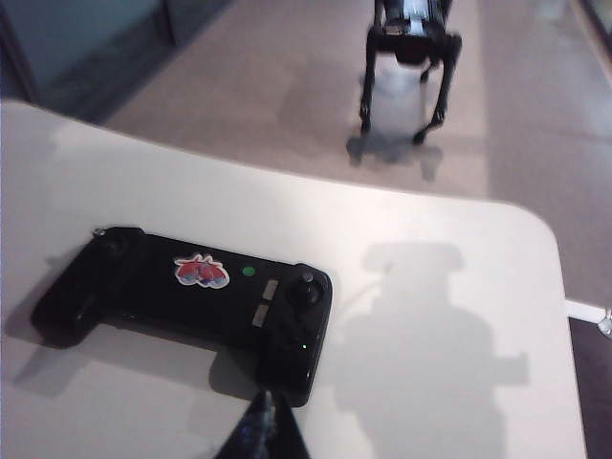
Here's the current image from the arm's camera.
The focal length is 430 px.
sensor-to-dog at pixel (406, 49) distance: 1.46 m.
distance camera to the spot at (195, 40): 2.36 m.
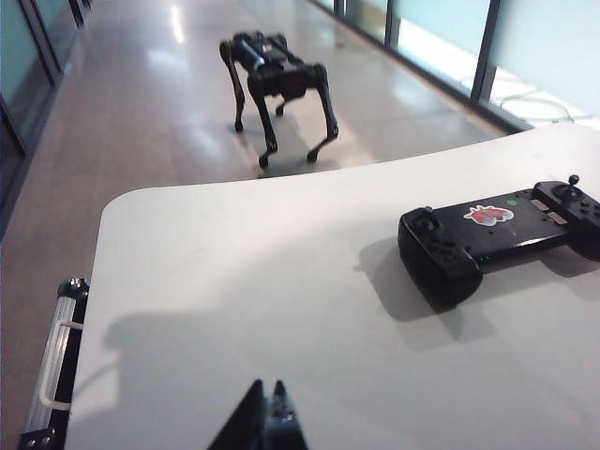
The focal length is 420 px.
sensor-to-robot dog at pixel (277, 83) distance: 1.63 m.
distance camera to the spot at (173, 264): 0.44 m.
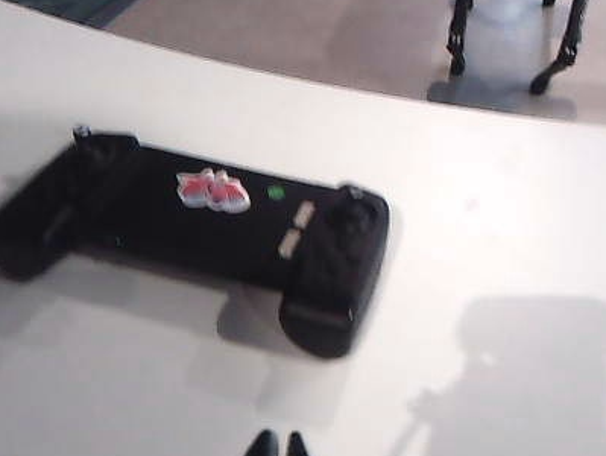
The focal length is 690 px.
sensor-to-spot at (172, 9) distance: 2.14 m.
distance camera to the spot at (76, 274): 0.42 m.
